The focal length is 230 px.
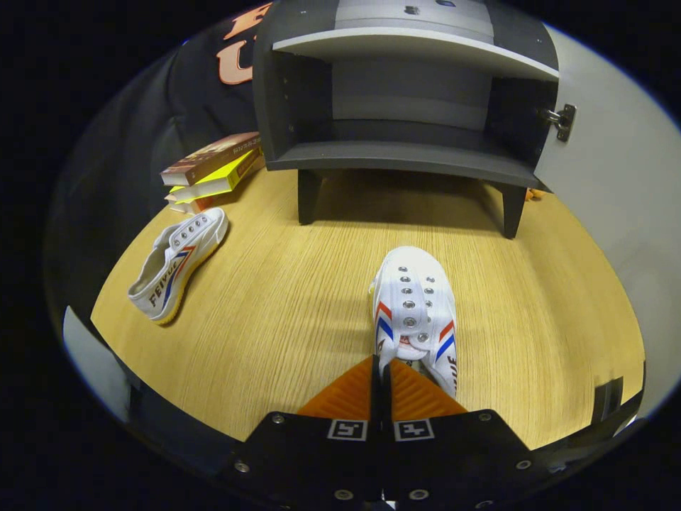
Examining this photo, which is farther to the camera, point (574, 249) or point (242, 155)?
point (242, 155)

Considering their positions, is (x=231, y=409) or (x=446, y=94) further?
(x=446, y=94)

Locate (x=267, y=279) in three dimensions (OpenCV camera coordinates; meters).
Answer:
(-0.090, 0.032, 0.273)

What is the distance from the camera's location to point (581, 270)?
215mm

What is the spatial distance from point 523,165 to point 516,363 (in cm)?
29.2

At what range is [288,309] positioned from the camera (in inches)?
9.46

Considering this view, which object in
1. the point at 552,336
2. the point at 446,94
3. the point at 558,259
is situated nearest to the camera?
the point at 552,336

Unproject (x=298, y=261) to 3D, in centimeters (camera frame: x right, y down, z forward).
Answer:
(-5.3, 0.8, 28.7)

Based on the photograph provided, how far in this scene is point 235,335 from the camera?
8.76 inches

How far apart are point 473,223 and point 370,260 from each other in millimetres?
179

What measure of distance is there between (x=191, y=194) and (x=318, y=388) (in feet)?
1.444

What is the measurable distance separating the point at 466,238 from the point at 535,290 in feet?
0.424

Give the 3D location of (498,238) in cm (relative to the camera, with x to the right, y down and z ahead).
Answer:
(22.8, -3.2, 28.2)

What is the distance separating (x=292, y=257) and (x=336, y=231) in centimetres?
7.5

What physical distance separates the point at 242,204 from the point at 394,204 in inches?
11.00

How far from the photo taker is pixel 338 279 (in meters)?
0.261

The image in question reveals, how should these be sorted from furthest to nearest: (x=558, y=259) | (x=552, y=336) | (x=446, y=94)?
(x=446, y=94) > (x=558, y=259) > (x=552, y=336)

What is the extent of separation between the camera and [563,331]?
16.3 cm

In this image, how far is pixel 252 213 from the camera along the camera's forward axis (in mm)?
378

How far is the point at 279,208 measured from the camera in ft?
1.246

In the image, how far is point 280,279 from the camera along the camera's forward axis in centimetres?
27.0

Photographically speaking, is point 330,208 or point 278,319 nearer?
point 278,319

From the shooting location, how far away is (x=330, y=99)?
0.376 meters
